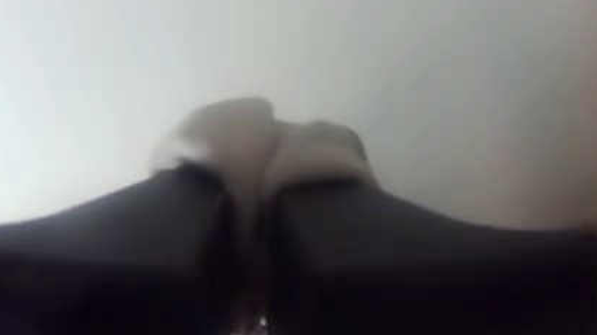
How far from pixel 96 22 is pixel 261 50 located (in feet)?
0.722

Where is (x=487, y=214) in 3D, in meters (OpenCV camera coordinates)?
(0.262, 0.078, 0.671)

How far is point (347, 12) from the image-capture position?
518mm

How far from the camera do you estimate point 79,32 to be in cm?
59.8

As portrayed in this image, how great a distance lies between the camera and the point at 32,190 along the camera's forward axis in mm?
837

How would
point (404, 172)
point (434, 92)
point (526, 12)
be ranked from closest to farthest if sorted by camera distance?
point (526, 12) → point (434, 92) → point (404, 172)

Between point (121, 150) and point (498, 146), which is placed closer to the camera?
point (498, 146)

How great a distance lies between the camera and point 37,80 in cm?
66.7

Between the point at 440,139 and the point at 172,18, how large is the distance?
35.7 cm

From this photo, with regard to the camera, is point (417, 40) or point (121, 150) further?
point (121, 150)

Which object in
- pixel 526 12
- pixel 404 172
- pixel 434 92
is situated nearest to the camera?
pixel 526 12

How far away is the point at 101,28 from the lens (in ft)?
1.926

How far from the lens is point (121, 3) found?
1.831ft

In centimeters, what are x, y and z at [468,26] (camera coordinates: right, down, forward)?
(18.6, -14.3, 50.5)

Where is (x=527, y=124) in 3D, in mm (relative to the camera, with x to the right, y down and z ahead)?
(282, -38, 572)

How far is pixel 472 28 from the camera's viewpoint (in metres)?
0.506

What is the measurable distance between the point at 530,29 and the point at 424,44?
0.123 meters

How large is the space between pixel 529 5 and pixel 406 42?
144 millimetres

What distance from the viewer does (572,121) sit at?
1.840 ft

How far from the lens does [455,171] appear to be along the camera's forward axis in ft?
2.069

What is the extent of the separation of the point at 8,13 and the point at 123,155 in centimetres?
27.0

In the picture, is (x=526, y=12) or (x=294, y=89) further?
(x=294, y=89)

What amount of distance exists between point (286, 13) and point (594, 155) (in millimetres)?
446
